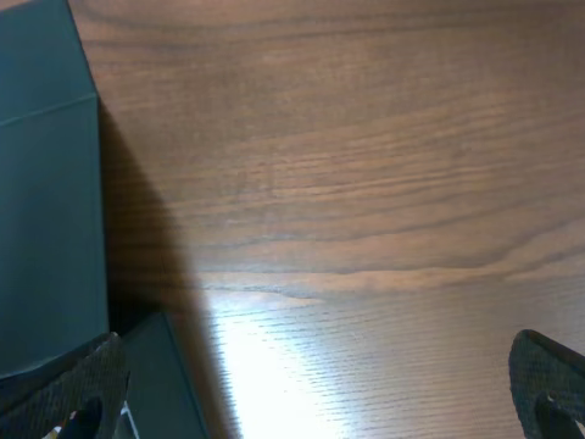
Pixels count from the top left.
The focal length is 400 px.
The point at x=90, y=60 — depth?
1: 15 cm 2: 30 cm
2
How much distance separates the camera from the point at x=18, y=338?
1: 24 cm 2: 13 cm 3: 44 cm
1
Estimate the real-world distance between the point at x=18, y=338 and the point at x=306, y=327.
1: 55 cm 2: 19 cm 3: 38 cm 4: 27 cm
2
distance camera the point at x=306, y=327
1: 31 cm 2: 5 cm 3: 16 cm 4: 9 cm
1
